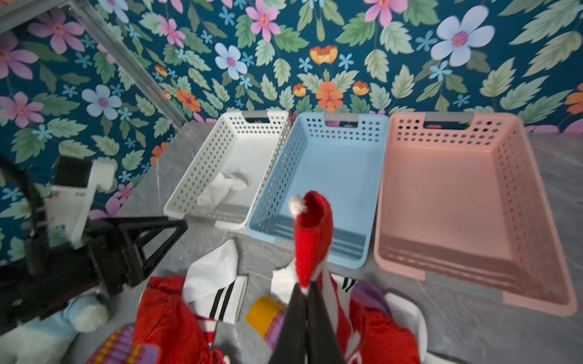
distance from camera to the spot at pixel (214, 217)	19.3 in
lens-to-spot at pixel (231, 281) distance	15.4 in
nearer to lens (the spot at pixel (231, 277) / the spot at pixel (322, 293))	The spot at pixel (322, 293)
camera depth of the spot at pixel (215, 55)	20.7 in
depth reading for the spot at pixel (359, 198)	16.7 in
